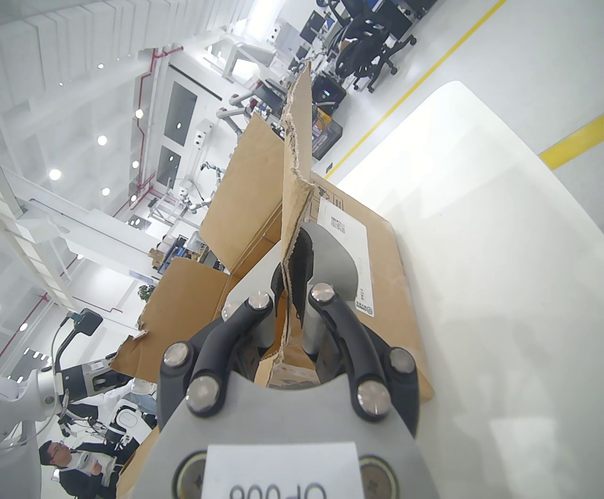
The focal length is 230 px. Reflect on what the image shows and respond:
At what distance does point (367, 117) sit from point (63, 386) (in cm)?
253.5

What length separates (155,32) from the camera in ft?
10.092

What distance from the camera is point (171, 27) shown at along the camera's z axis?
127.25 inches

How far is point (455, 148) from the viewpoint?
1.015 ft

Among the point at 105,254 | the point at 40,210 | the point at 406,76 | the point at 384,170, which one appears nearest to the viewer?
the point at 384,170

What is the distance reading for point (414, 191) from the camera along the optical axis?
0.345 metres

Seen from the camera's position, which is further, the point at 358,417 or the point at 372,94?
the point at 372,94

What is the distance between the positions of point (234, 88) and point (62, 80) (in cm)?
274.7

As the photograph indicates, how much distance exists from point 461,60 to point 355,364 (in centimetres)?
201.1

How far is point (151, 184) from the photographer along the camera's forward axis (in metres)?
6.019

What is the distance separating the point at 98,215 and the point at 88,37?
322.6cm

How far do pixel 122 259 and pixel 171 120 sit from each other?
3239mm

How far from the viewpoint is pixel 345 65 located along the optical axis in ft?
8.220

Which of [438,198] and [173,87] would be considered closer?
[438,198]

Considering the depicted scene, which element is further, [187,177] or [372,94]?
[187,177]

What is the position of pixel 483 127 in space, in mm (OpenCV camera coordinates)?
(255, -154, 279)

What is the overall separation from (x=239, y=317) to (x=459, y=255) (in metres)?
0.261

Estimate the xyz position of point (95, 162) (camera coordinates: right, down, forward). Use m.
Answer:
(-3.848, -1.578, 4.258)

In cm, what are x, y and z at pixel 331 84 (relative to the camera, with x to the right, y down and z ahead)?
(57.7, -232.3, 323.2)

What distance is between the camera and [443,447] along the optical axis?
0.172 meters

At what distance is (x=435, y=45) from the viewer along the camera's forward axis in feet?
5.350

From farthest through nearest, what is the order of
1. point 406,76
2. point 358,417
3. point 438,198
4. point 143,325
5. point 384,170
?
point 406,76, point 384,170, point 143,325, point 438,198, point 358,417

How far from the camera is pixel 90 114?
11.535ft
